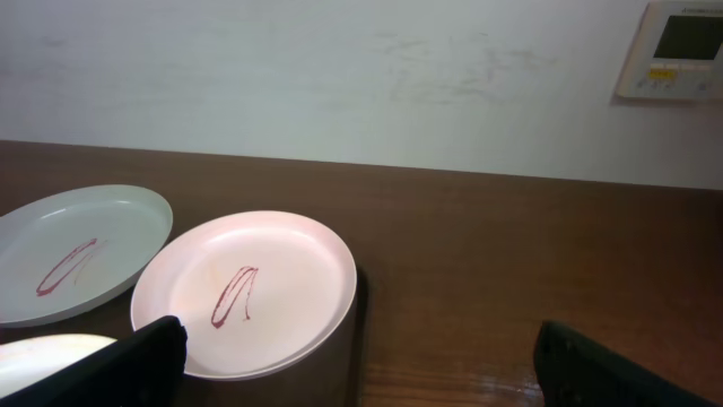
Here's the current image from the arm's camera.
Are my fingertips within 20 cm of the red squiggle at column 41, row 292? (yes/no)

no

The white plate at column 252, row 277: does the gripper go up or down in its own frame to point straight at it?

down

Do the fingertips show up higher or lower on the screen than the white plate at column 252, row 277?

lower

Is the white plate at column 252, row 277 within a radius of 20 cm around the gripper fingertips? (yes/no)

no

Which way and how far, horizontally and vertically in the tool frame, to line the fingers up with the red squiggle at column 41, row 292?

28.6 cm to the left / 13.7 cm down

